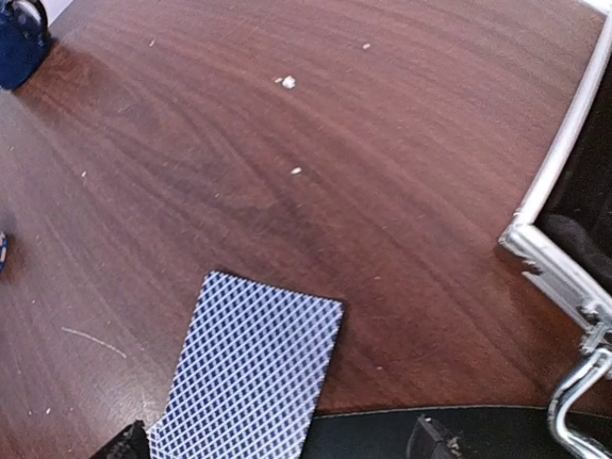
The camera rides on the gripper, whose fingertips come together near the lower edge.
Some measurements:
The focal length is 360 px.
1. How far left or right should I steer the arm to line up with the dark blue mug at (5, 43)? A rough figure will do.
26 centimetres to the left
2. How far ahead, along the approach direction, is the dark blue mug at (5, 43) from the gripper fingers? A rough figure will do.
24 centimetres
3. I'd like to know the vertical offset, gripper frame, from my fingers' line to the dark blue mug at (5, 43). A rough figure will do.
18 centimetres up
